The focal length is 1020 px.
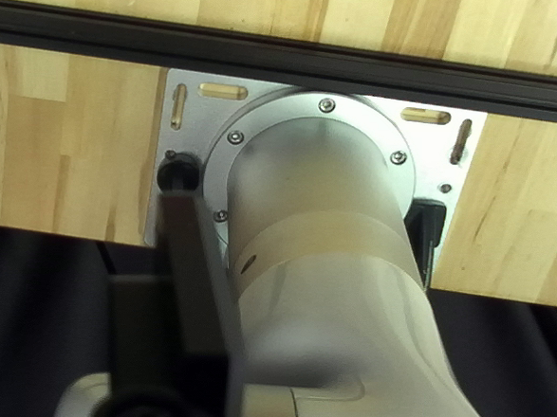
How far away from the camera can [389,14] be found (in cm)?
58.8

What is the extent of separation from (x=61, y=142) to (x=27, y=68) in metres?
0.05

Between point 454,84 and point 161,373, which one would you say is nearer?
point 161,373

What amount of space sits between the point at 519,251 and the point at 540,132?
0.08 metres

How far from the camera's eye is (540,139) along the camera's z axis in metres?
0.64

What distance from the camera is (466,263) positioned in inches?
26.79

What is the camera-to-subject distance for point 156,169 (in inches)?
24.72

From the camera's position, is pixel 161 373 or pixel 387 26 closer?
pixel 161 373

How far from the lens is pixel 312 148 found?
21.55 inches

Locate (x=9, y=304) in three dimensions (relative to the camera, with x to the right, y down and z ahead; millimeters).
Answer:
(-267, 96, 976)

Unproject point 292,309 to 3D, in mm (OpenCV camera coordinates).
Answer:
(5, 44, 447)

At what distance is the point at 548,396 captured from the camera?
99.2 cm

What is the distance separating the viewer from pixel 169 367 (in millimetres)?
116

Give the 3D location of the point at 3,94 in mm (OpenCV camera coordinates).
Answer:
(-167, -70, 596)

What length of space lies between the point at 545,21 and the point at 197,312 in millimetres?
518

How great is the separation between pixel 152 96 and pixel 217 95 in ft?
0.13

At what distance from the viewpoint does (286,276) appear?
46.0cm

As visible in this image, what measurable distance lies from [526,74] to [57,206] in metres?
0.29

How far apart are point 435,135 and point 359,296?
21.1cm

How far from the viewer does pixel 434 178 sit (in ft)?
2.11
